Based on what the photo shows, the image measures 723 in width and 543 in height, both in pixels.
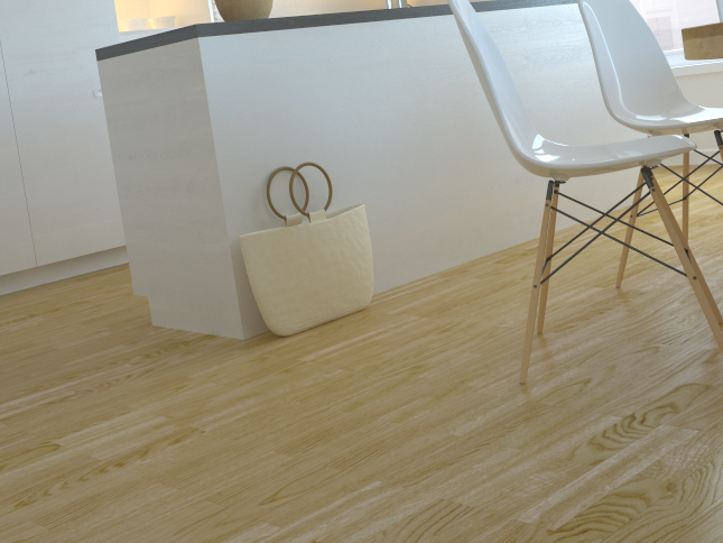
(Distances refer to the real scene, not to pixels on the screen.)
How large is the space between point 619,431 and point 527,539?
0.45 meters

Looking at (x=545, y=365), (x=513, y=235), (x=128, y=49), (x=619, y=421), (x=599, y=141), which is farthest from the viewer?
(x=599, y=141)

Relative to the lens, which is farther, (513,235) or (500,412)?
(513,235)

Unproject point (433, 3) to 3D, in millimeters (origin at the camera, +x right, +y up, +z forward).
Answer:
(486, 1793, 6551)

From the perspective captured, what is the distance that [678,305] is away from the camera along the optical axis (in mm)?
2733

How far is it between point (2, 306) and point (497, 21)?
7.65ft

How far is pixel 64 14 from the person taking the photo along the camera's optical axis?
175 inches

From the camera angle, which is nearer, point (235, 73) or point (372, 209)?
point (235, 73)

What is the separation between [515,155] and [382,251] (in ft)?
4.11

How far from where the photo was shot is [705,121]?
8.89 ft

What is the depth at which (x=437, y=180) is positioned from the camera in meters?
3.58

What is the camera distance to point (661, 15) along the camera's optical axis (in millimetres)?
5546

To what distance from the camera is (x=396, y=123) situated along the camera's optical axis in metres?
3.42

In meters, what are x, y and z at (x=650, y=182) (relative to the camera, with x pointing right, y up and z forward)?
(0.63, 0.20, 2.19)

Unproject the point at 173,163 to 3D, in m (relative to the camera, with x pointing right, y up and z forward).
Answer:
(-0.59, 0.34, 3.07)

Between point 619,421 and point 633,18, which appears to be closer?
point 619,421

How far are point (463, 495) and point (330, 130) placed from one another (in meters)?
1.71

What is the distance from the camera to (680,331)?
2.50 m

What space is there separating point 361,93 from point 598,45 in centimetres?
80

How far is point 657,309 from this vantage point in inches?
107

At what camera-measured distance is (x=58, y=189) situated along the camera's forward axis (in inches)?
176

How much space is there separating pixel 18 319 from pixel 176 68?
1.39 m

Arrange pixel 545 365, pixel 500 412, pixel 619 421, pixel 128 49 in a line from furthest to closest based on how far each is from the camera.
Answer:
pixel 128 49
pixel 545 365
pixel 500 412
pixel 619 421
